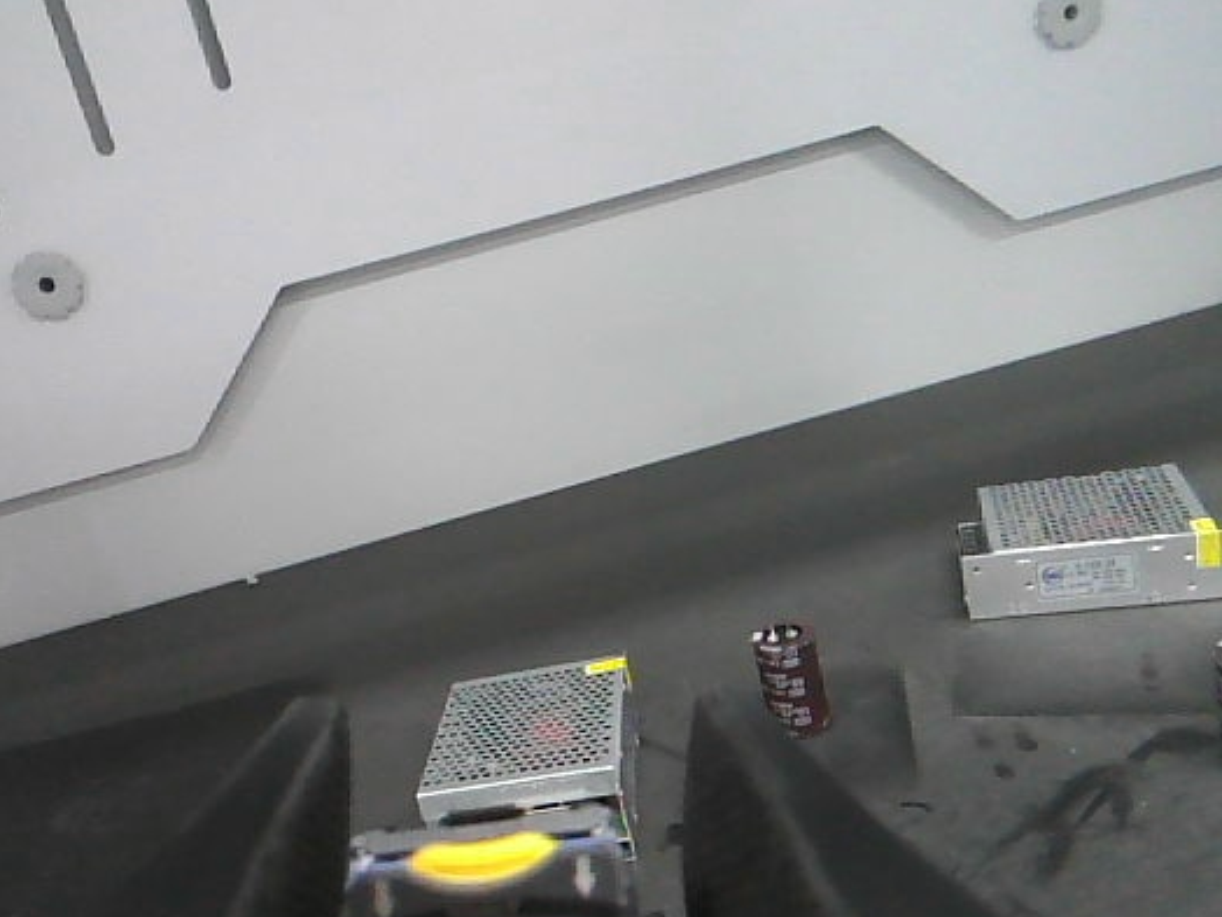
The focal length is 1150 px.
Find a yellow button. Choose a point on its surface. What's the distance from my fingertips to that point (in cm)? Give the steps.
Where the fingertips would meet: pixel (520, 779), depth ~ 12.0 cm
Yellow button: pixel (493, 859), depth ~ 10.8 cm
Ahead = object depth - fingertip depth = 10.8 - 12.0 = -1.2 cm
Right of the fingertips ~ -0.3 cm
Down from the fingertips ~ 0.4 cm
Distance = sqrt(ahead**2 + right**2 + down**2) = sqrt((-1.2)**2 + (-0.3)**2 + 0.4**2) = 1.3 cm
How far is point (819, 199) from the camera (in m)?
0.974
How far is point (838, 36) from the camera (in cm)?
90.9
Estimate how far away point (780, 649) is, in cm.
56.2
